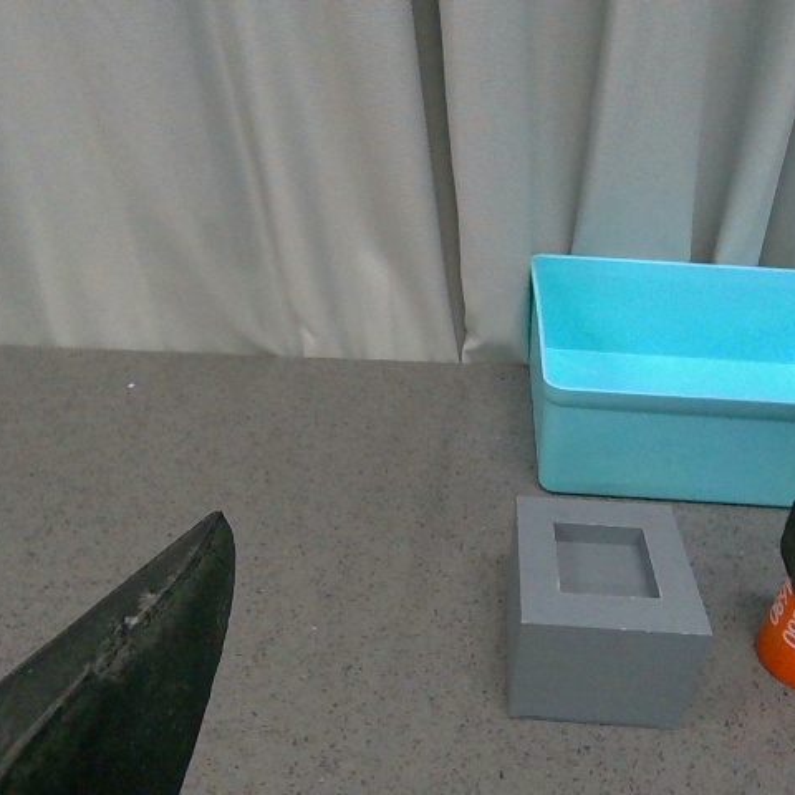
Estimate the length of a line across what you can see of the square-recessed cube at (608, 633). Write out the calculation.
Real size ≈ 11.7 cm
Edge pixels: (602, 721), (617, 503)
Apparent size = √((617 - 602)² + (721 - 503)²) = 219 px
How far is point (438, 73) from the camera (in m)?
0.545
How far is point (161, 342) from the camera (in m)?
0.674
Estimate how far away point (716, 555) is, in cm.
46.1
